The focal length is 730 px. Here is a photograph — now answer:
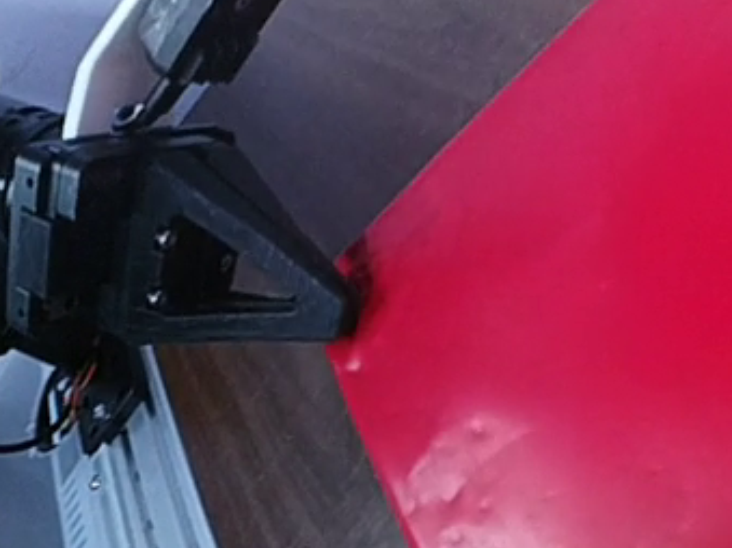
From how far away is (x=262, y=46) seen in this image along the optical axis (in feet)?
1.890

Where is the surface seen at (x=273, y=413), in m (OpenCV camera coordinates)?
(-0.045, 0.067, 0.350)

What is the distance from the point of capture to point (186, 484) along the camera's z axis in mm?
373

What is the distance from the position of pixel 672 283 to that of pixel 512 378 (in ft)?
0.151

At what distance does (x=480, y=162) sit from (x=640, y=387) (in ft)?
0.319

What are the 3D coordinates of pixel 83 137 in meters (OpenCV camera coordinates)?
(-0.094, -0.047, 0.231)

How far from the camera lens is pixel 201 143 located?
0.249 meters

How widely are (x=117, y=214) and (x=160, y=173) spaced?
0.065ft

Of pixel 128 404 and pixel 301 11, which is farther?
pixel 301 11

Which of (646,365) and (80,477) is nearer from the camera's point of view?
(646,365)

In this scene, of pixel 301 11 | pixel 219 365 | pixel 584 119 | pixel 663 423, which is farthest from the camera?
pixel 301 11

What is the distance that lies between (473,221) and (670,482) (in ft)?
0.333

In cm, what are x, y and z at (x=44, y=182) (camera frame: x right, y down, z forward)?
(-9.8, -3.0, 20.8)

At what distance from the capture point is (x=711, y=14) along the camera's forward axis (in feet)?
0.613

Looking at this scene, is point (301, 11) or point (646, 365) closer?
point (646, 365)

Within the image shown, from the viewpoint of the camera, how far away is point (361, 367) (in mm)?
218

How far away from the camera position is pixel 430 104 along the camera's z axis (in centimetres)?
37.7

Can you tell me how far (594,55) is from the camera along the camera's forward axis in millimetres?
213

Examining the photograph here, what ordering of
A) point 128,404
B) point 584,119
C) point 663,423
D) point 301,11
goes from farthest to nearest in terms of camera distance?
1. point 301,11
2. point 128,404
3. point 584,119
4. point 663,423

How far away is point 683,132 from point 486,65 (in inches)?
7.87

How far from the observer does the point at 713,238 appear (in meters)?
0.155

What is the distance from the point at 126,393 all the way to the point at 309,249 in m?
0.265

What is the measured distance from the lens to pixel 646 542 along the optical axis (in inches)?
5.28
